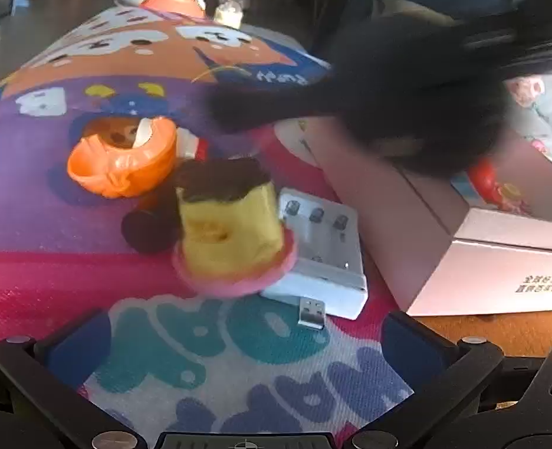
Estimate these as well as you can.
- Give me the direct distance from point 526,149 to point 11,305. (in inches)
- The distance is about 15.3 in.
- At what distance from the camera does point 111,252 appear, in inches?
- Somewhere near 7.3 in.
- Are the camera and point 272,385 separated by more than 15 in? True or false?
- false
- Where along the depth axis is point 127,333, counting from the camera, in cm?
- Point 127,333 sits about 15.6 cm away.
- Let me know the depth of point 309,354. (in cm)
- Somewhere near 18.0 cm.
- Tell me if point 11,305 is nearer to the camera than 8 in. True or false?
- true
